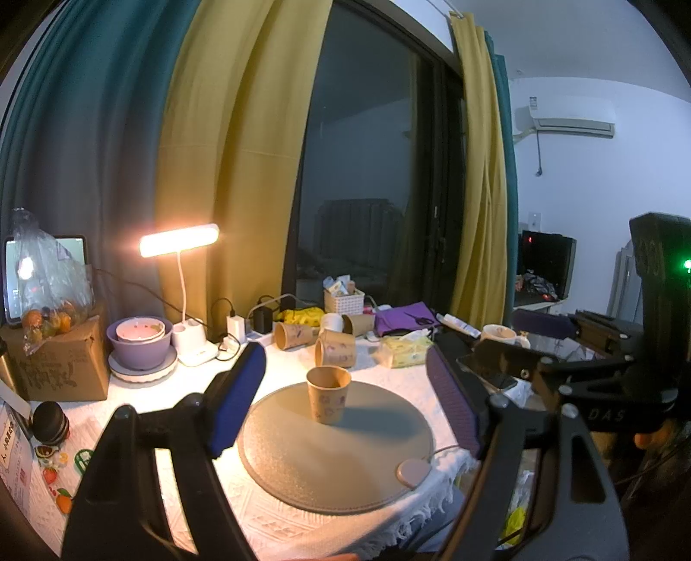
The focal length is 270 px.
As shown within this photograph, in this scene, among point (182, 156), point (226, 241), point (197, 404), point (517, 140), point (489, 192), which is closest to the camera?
point (197, 404)

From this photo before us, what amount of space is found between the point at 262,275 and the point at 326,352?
0.278m

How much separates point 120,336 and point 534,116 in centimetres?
287.0

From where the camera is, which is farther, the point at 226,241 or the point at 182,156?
the point at 226,241

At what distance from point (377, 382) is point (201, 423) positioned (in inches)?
19.90

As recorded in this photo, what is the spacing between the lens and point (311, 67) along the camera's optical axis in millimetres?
563

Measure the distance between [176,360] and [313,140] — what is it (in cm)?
83.4

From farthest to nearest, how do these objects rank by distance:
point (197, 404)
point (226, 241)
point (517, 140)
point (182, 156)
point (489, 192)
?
point (517, 140)
point (489, 192)
point (226, 241)
point (182, 156)
point (197, 404)

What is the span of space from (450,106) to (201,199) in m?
1.477

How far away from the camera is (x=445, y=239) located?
4.356 feet

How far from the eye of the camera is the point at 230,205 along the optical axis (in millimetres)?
574

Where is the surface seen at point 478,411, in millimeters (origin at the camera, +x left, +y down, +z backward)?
(-45, 43, -72)

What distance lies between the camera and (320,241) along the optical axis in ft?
3.279

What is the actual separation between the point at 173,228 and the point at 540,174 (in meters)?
2.610

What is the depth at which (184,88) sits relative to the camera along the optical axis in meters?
0.390

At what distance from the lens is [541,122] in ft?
4.965

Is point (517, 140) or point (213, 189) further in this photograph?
point (517, 140)

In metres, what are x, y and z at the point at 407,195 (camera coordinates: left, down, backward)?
(-0.354, -0.481, -1.397)

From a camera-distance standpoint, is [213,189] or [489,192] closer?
[213,189]

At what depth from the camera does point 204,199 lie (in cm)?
51.1

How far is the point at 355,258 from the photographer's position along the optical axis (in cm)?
116.6

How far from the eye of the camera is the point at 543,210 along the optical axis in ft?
5.798

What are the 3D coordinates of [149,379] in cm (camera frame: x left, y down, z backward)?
(38.8, 19.5, -39.7)
